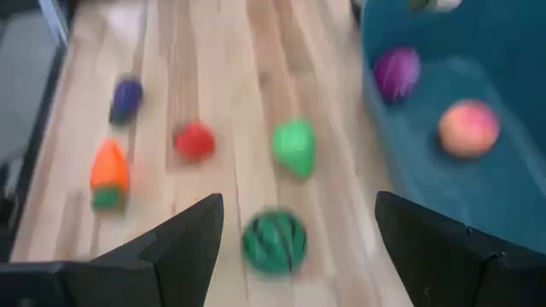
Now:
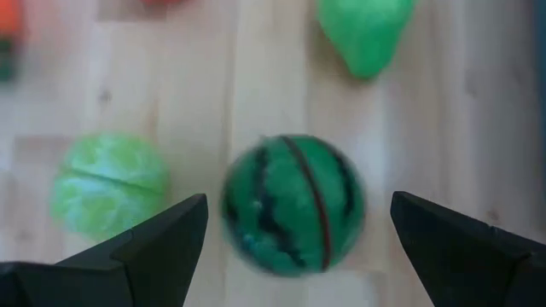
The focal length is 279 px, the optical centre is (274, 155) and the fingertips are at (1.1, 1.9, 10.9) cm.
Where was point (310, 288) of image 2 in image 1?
[297, 294]
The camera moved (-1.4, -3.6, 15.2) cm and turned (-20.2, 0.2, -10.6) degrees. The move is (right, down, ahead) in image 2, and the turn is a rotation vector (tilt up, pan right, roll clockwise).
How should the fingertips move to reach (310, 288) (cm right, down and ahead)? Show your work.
Same point in image 1: (297, 294)
Lens distortion: small
Corrected for the turn = (297, 294) rotated by (20.2, -0.2, 10.6) degrees = (279, 188)
Parallax in y = 188 - 288 = -100 px
Pixels from centre = 188 - 155 = 33 px
Depth = (focal length · move down - pixels from centre · move ahead) / parallax = (279 · (-3.6) - 33 · 15.2) / (-100) = (-1004.4 - 501.6) / (-100) = -1506 / (-100) = 15.1 cm
Right of the camera = (x - centre x) · depth / focal length = (310 - 274) · 15.1 / 279 = 1.9 cm
Down from the camera = (y - centre y) · depth / focal length = (288 - 155) · 15.1 / 279 = 7.2 cm
Offset = (right, down, depth) - fingertips = (1.9, 7.2, 15.1) - (1.1, 1.9, 10.9) = (0.8, 5.3, 4.2) cm
Would closing now pinch that exact spot? no
